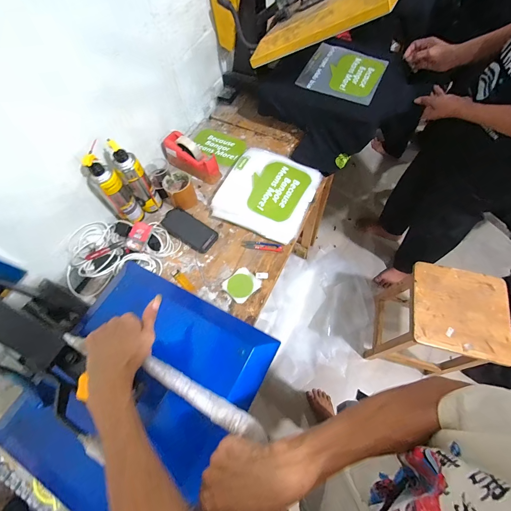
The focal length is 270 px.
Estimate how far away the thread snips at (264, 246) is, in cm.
79.5
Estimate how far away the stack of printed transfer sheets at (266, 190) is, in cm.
85.3
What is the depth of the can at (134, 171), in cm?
76.7
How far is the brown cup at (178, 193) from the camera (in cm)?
85.6
